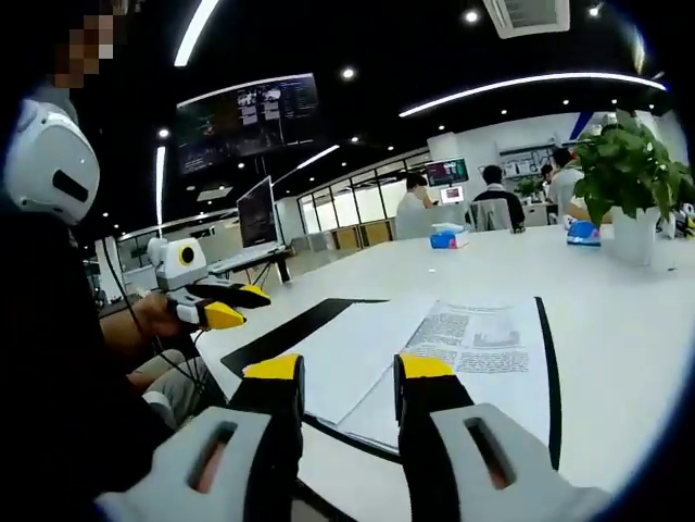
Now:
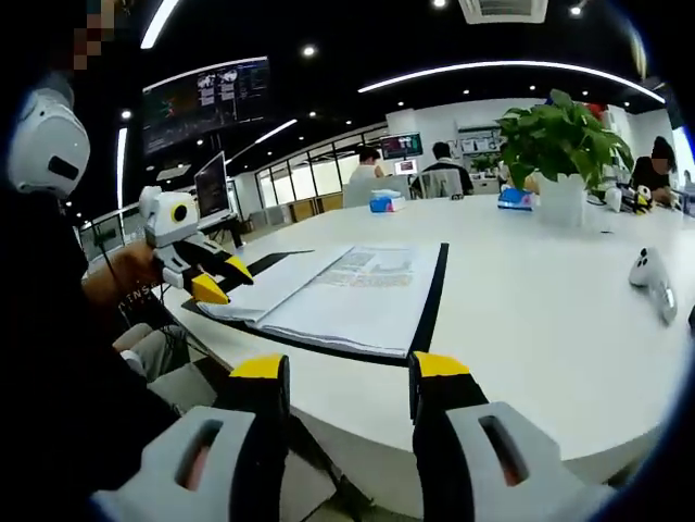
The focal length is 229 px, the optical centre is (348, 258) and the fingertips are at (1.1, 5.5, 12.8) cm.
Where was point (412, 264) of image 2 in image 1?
[521, 335]
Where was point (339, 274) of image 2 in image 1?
[435, 350]
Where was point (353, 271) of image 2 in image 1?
[452, 345]
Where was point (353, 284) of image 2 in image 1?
[460, 367]
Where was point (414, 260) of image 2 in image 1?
[520, 327]
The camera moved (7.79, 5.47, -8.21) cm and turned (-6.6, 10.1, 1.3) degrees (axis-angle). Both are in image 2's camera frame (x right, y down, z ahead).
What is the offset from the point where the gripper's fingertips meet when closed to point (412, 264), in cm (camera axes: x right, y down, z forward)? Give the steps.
Match in image 1: (521, 335)
Lens distortion: too large to triangulate
Estimated depth: about 34.7 cm
Right of the camera: about 9.9 cm
Down from the camera: about 1.0 cm
Offset = (right, down, depth) - fingertips = (9.9, 1.0, 34.7) - (1.1, 5.5, 12.8) = (8.8, -4.5, 21.9) cm
Would closing now pinch that exact spot? no
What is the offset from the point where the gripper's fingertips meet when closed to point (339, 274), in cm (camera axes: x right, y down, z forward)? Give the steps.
Match in image 1: (435, 350)
Lens distortion: too large to triangulate
Estimated depth: about 37.2 cm
Right of the camera = (x - centre x) * depth / focal length = (339 - 348) * 37.2 / 229 = -1.5 cm
Down from the camera = (y - centre y) * depth / focal length = (274 - 258) * 37.2 / 229 = 2.6 cm
Offset = (right, down, depth) - fingertips = (-1.5, 2.6, 37.2) - (1.1, 5.5, 12.8) = (-2.6, -2.9, 24.4) cm
Would closing now pinch that exact spot? no
